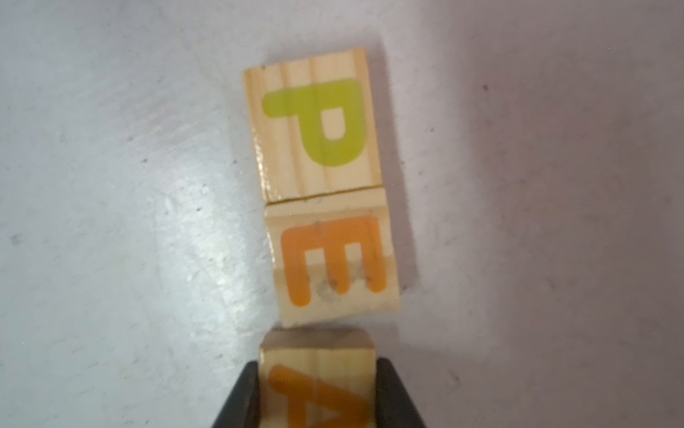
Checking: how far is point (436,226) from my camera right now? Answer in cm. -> 9.8 cm
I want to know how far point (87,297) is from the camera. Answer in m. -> 0.100 m
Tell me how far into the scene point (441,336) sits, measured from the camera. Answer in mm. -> 103 mm
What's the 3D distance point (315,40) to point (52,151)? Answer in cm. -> 8.0 cm
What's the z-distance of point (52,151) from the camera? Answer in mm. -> 93 mm
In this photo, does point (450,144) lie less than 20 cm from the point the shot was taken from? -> yes
